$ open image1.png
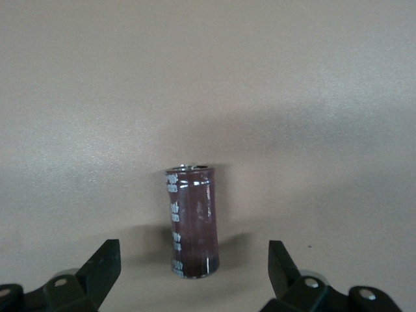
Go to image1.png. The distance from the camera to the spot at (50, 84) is 0.160 metres.
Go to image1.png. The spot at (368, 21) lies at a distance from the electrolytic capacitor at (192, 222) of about 0.167 metres.
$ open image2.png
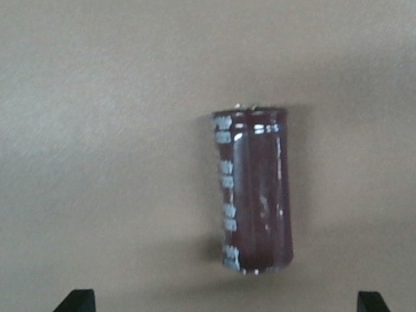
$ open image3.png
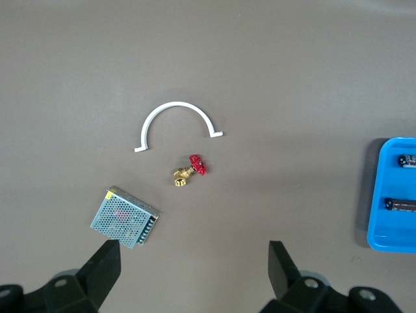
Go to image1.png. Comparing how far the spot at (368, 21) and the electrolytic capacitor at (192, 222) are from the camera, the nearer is the electrolytic capacitor at (192, 222).
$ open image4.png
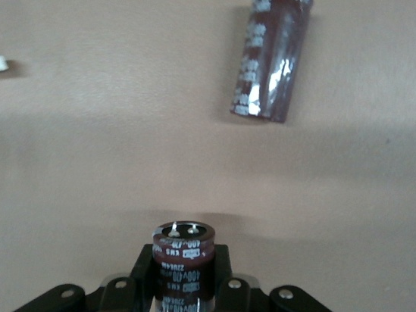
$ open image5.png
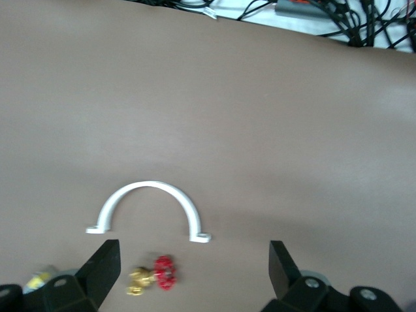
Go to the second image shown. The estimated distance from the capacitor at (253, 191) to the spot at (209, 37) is 0.068 metres.
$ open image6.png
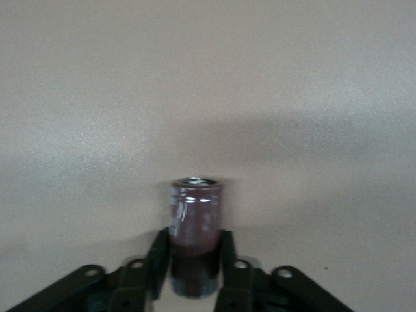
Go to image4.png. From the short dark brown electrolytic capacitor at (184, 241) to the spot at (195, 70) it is 0.095 metres.
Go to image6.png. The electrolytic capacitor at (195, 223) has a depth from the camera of 0.135 metres.
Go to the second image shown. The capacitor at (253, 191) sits 0.161 metres from the camera.
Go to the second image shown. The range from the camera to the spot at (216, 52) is 0.185 metres.
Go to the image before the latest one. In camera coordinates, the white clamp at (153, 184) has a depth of 0.416 metres.
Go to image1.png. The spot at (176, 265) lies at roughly 0.142 metres from the camera.
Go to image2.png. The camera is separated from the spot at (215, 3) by 0.182 metres.
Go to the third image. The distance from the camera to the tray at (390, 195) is 0.589 metres.
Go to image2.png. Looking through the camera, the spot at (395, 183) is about 0.180 metres away.
